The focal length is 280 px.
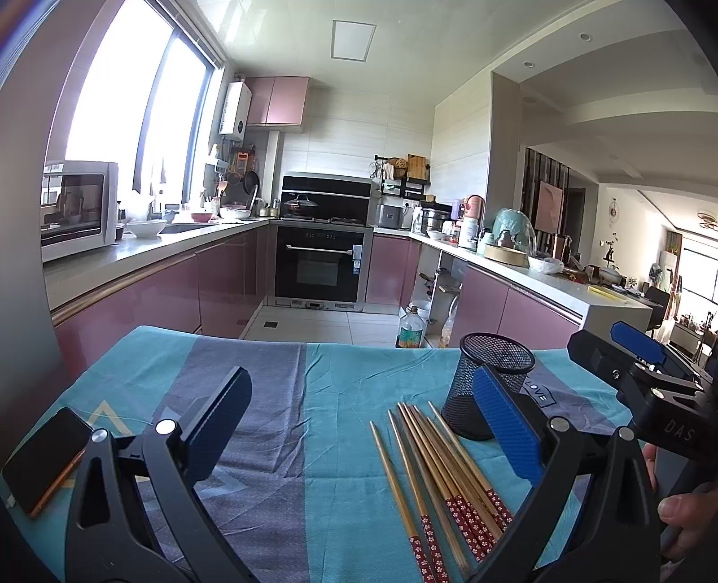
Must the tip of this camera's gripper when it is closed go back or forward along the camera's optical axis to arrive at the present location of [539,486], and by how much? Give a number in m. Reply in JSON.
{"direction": "back", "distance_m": 0.089}

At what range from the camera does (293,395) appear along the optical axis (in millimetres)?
272

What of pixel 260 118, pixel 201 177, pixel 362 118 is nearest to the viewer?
pixel 201 177

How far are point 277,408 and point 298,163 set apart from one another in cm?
267.4

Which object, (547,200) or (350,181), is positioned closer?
(350,181)

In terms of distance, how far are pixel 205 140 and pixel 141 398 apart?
219.1 centimetres

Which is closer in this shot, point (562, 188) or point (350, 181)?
point (350, 181)

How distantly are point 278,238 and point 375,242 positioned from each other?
2.620 feet

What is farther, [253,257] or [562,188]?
[562,188]

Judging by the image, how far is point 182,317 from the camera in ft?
2.574

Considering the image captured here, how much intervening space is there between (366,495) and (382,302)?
7.509 feet

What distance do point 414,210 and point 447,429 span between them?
254.4 centimetres

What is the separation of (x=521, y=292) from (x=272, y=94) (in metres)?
2.558

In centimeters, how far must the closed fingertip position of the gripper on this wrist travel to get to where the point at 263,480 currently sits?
13.5

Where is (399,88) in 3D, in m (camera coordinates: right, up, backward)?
(0.366, 1.910, -2.087)

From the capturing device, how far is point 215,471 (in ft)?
0.515

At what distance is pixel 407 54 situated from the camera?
1486 millimetres

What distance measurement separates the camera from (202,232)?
97.8 cm

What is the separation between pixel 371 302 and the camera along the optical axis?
2.434 m

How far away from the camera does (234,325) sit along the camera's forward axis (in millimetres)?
1461

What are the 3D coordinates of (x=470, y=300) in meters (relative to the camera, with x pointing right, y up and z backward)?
(0.528, -0.051, -1.247)

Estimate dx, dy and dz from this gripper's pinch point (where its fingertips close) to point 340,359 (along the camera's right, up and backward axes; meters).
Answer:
(-0.026, -0.056, -0.219)

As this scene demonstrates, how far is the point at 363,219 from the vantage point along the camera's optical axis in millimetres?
2565

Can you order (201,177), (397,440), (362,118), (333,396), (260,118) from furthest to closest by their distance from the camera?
(362,118) > (260,118) > (201,177) > (333,396) > (397,440)

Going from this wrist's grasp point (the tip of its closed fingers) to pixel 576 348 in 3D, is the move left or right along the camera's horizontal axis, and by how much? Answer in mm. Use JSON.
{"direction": "right", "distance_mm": 105}

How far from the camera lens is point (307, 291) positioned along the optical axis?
7.692 feet

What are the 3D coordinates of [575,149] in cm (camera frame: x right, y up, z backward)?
(268.1, 174.7, -230.9)
